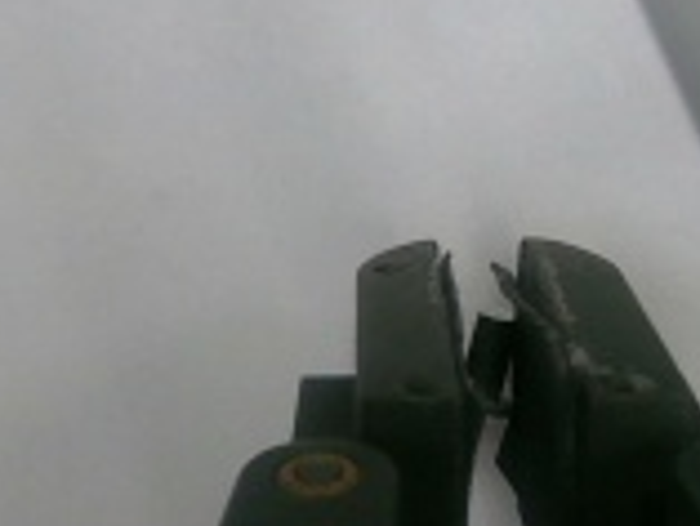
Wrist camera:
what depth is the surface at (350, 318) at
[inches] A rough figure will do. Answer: approx. 5 in
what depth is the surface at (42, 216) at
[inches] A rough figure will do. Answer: approx. 5 in
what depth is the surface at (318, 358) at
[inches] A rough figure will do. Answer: approx. 5 in
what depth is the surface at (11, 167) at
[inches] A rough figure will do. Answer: approx. 5 in
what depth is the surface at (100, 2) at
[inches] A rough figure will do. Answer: approx. 5 in
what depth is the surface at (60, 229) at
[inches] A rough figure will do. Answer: approx. 5 in
